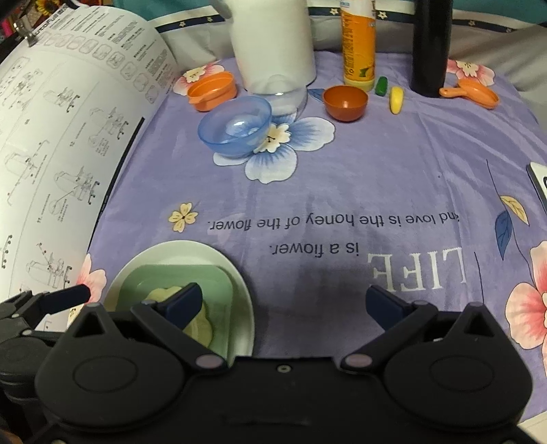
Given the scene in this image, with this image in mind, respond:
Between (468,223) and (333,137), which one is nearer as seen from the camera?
(468,223)

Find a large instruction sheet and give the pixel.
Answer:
(61,136)

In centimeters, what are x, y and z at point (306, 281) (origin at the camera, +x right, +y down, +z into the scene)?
(2.1, 5.1, 22.9)

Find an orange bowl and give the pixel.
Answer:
(212, 91)

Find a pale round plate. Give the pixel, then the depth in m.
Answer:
(218,259), 0.235 m

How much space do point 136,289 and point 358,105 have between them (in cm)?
37.7

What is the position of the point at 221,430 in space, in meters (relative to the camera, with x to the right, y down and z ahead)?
(-0.011, 0.038, 0.035)

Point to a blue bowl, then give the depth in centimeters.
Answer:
(236, 126), 37.4 centimeters

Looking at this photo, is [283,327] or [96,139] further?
[96,139]

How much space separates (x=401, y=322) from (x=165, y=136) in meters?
0.447

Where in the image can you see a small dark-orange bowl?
[345, 102]

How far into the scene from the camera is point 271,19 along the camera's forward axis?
0.290 meters

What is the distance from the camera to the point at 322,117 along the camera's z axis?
0.352 metres

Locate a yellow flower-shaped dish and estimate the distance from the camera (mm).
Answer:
(202,324), 205 mm

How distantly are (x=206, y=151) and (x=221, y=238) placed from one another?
159 mm

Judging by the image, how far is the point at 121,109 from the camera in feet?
1.241

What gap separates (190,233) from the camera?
11.02 inches

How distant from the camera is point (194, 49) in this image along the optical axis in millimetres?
487

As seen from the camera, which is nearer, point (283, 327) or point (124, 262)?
point (283, 327)

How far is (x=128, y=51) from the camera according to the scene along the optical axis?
0.363 meters

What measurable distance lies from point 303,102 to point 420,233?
0.275 m

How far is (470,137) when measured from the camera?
0.288 metres

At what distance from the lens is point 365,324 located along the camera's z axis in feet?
0.651
